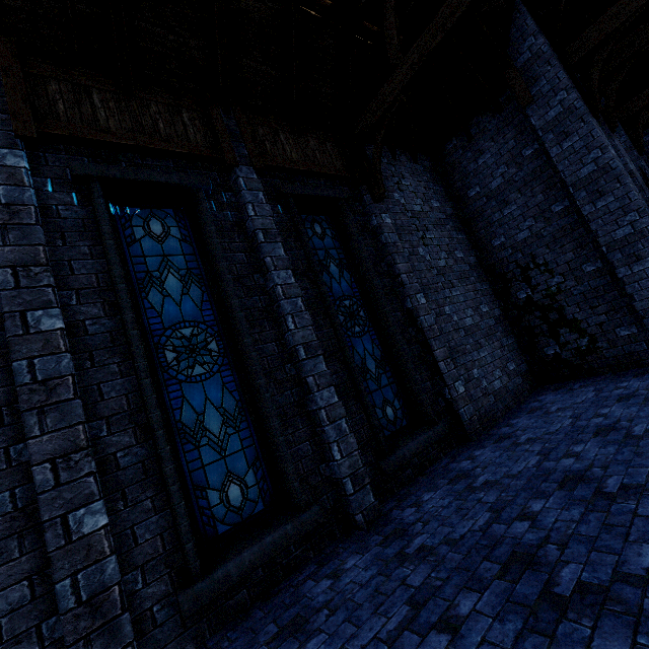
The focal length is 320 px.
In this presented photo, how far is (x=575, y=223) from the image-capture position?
24.1 ft

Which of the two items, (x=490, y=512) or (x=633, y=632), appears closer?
(x=633, y=632)

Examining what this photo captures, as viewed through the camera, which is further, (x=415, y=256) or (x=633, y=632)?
(x=415, y=256)

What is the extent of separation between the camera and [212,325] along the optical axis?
185 inches

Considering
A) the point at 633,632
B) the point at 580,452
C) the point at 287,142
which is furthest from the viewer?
the point at 287,142

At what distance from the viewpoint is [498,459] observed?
4957 millimetres

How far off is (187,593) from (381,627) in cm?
191

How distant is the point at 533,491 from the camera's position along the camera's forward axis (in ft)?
12.3

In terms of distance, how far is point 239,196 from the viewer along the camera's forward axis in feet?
17.4

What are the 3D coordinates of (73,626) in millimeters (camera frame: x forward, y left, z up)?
(2648, 2048, -2462)

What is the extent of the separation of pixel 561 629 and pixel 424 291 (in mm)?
5715

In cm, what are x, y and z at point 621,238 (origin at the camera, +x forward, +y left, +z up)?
(659, -602, 174)

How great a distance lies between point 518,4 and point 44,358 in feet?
36.1

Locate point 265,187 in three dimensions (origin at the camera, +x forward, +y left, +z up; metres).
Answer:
(5.88, 1.07, 2.49)

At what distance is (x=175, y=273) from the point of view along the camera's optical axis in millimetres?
4668

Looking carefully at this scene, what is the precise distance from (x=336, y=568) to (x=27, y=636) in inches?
109

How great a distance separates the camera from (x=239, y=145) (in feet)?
18.1

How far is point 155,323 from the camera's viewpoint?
4281 mm

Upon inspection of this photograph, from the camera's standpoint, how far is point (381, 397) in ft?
19.6

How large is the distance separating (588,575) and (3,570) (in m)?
4.67

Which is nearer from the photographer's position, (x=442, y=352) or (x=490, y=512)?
(x=490, y=512)

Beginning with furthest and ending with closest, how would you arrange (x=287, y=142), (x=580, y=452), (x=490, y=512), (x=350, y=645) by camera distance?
(x=287, y=142), (x=580, y=452), (x=490, y=512), (x=350, y=645)

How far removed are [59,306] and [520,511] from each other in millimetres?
5324
